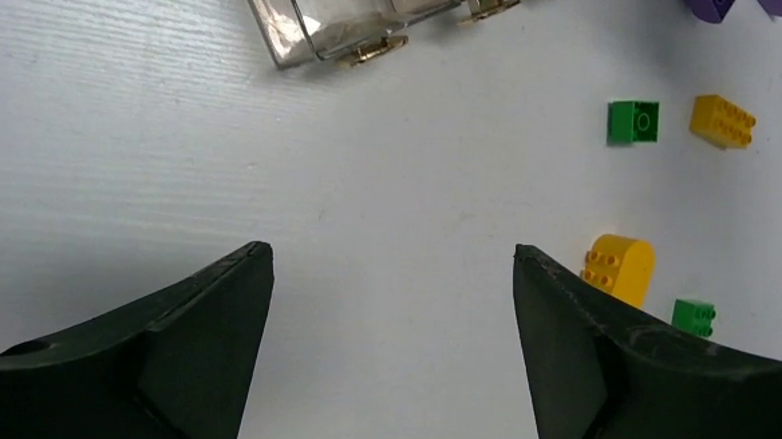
Question: Must the green lego at (631,123) go left or right to be in the horizontal centre of the picture?
Answer: Left

Question: Say right or left: where are the gripper jaws relative to the yellow-orange rectangular lego at (718,121) in the photo?
Answer: Left

